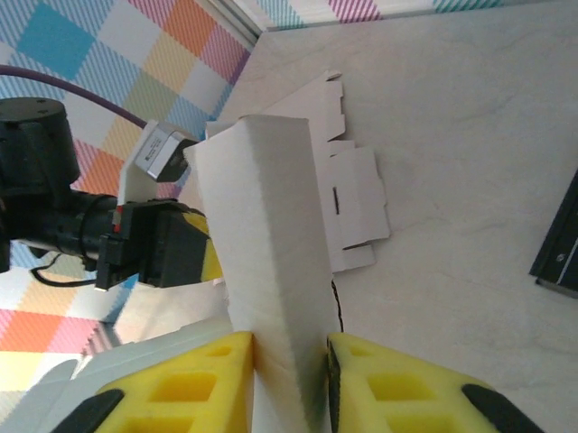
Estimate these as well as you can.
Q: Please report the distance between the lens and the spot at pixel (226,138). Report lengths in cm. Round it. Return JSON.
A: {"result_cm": 8}
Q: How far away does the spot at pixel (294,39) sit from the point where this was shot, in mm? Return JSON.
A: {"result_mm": 668}
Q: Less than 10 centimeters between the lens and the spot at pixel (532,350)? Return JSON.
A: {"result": false}
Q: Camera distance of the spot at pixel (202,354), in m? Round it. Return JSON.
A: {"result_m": 0.08}
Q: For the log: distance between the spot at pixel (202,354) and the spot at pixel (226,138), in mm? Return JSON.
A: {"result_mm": 49}
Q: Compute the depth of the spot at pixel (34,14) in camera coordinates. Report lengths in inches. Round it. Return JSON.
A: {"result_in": 22}
